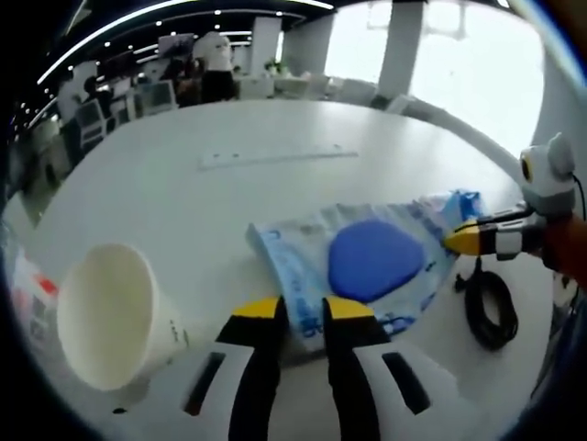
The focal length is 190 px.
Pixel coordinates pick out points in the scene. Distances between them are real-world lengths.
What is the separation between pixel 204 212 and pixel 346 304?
0.557 feet

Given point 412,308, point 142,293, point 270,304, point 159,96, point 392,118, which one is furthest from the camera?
point 159,96

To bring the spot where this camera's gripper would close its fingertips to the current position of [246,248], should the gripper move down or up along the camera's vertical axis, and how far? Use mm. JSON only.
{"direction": "up", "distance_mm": 21}

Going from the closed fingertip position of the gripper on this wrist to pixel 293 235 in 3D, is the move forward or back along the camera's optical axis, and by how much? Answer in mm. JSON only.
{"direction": "forward", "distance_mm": 41}

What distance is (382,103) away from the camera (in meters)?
2.000

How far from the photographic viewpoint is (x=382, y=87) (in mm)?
2300

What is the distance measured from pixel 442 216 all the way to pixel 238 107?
2.178 feet

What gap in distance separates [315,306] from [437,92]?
108.23 inches

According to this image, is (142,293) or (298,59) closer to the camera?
(142,293)

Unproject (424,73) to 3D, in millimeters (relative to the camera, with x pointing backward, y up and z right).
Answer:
(-1651, 1841, 1604)

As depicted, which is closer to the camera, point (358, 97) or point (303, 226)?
point (303, 226)

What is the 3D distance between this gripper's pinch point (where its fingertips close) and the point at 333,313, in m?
0.037

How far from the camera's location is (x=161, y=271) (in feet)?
0.438

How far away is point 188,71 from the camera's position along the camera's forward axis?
1.645 metres

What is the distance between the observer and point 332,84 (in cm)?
217.3

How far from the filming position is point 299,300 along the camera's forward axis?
0.118 m

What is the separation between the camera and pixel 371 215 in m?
0.201

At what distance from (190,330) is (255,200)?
0.500ft

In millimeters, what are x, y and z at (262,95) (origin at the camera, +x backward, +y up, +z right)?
(-2443, 1765, -568)

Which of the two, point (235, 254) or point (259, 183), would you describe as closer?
point (235, 254)

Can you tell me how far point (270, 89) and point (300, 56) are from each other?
112.44 inches

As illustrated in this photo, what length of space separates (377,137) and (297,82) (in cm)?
275.2

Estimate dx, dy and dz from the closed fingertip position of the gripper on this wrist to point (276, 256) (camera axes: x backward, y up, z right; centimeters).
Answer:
(-1.0, 2.1, -1.5)

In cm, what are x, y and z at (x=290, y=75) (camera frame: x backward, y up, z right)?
(-261.6, 229.2, -18.2)

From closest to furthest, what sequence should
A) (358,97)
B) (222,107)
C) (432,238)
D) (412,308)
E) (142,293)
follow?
1. (142,293)
2. (412,308)
3. (432,238)
4. (222,107)
5. (358,97)

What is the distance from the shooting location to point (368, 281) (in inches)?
5.69

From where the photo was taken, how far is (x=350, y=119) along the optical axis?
0.595 meters
